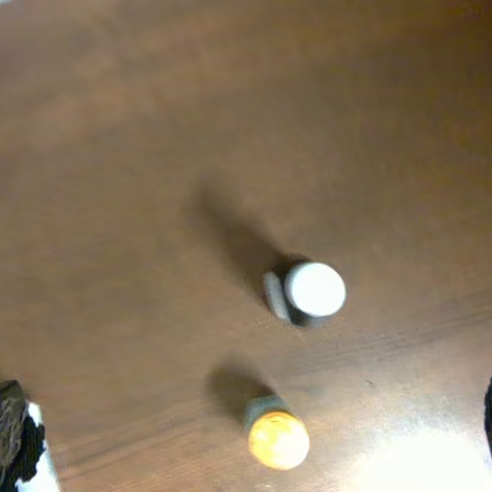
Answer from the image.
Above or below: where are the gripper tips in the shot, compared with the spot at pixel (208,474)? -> above
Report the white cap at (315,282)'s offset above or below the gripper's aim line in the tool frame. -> 6.0 cm down
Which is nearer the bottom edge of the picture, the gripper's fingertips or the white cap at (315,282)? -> the gripper's fingertips
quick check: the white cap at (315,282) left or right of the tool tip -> right
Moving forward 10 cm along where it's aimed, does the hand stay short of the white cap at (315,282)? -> yes
